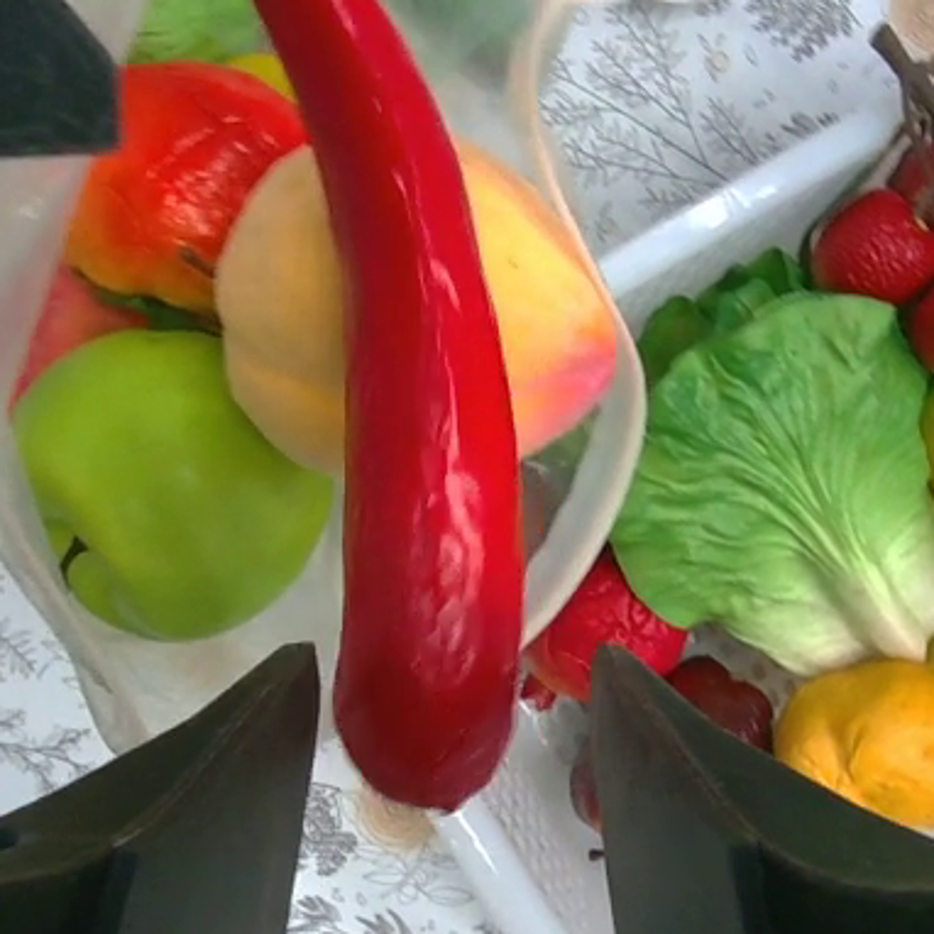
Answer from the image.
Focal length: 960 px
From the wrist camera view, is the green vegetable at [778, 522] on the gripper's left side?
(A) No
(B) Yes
(A)
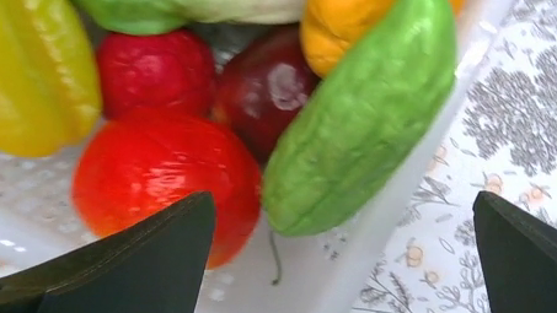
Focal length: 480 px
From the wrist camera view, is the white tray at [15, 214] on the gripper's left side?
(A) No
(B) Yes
(B)
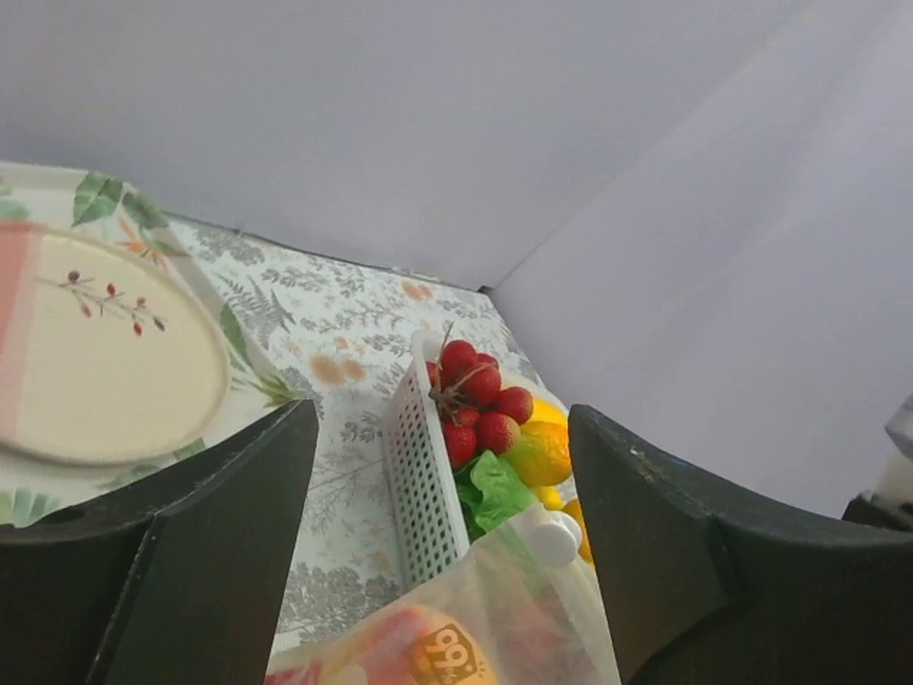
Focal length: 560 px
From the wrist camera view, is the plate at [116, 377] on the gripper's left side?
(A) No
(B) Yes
(B)
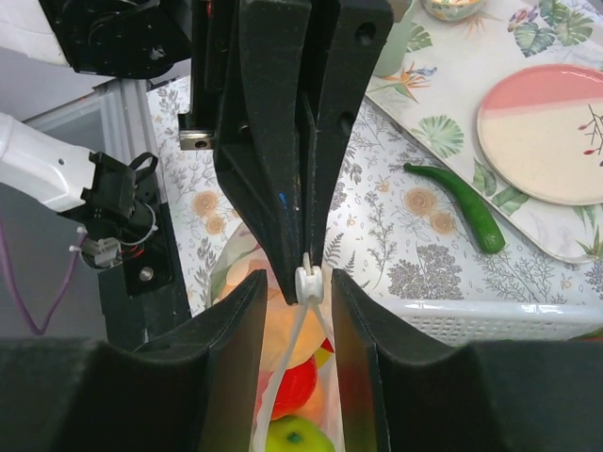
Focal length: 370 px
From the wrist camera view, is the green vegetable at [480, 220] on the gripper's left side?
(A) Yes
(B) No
(B)
